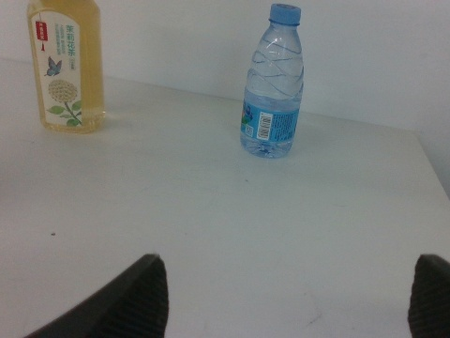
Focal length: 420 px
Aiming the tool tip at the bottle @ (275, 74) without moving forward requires 0 centimetres left and 1 centimetre up.
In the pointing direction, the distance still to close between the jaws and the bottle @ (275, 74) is 35 centimetres.
